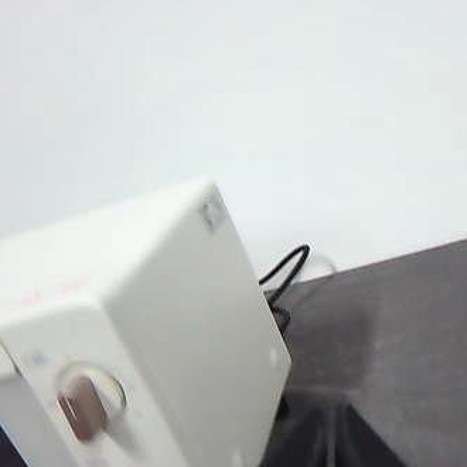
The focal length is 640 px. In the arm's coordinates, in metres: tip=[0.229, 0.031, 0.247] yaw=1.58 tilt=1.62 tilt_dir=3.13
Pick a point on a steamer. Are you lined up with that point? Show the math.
Steamer: pixel (75, 404)
Spot straight below the gripper: below the picture
Error right in the picture ~ -0.151 m
Error up in the picture ~ 0.177 m
Picture right, in the arm's axes = (cos(yaw), sin(yaw)) = (cos(1.58), sin(1.58)) = (-0.009, 1.000)
Picture up, in the arm's axes = (-sin(yaw), cos(yaw)) = (-1.000, -0.009)
Move = error right * picture right + error up * picture up = -0.151 * (-0.009, 1.000) + 0.177 * (-1.000, -0.009) = (-0.176, -0.153) m
Target = tip + move = (0.229, 0.031) + (-0.176, -0.153) = (0.053, -0.122) m
Length of the move = sqrt((-0.176)**2 + (-0.153)**2) = 0.233 m
Lined up (within 0.02 m)? 0.233 >= 0.02, so no
